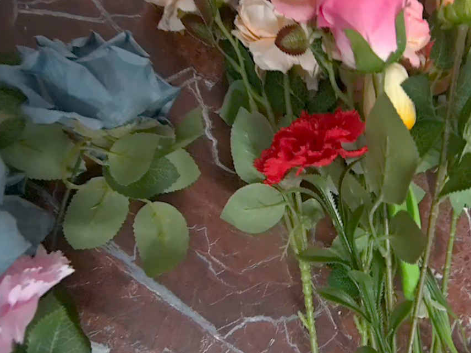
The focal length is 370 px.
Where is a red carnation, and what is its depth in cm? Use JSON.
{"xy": [308, 144], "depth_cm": 21.4}
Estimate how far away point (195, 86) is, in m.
0.272
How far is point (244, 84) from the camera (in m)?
0.262
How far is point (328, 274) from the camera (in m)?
0.286
